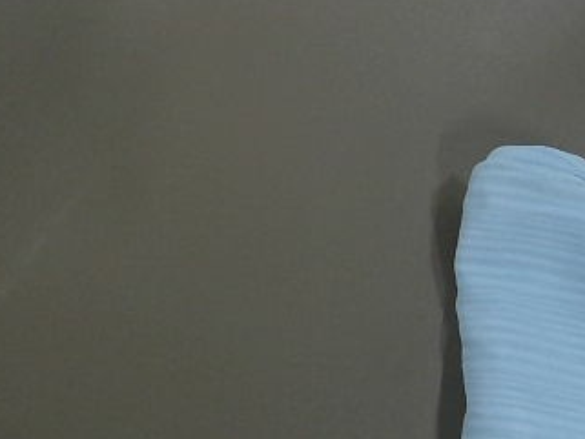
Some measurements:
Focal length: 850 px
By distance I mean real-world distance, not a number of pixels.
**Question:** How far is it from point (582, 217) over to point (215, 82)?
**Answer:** 165 millimetres

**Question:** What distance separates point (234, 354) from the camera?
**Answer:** 330 millimetres

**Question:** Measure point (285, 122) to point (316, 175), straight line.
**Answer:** 26 millimetres

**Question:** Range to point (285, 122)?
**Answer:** 357 millimetres

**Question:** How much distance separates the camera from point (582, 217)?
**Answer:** 358 millimetres

